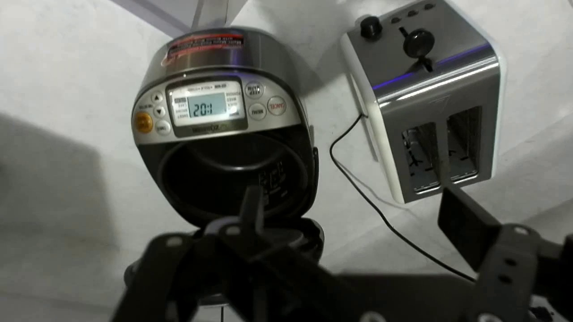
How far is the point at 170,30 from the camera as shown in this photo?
1.565 ft

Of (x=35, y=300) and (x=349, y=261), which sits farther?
(x=349, y=261)

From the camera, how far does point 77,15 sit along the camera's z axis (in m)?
0.446

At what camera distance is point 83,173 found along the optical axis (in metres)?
0.666

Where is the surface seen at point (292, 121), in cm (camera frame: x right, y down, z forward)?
(0.3, -4.8, 39.3)

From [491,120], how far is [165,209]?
2.218 feet

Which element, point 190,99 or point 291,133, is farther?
point 291,133

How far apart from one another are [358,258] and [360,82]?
68.0cm

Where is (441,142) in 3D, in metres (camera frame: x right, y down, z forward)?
(0.198, -0.025, 0.426)

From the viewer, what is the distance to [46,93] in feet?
1.726

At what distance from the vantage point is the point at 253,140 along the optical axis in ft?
1.896

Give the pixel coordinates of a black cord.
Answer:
[331,148]

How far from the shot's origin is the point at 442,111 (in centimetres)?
38.3

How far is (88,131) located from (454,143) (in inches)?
24.58

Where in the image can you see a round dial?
[370,28]

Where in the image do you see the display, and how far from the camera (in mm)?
[206, 104], 369 mm

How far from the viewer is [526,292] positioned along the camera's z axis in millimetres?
80

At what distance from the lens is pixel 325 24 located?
48.7 centimetres

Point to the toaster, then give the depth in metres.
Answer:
[427,100], 0.373 metres

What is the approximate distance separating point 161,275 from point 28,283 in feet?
2.835
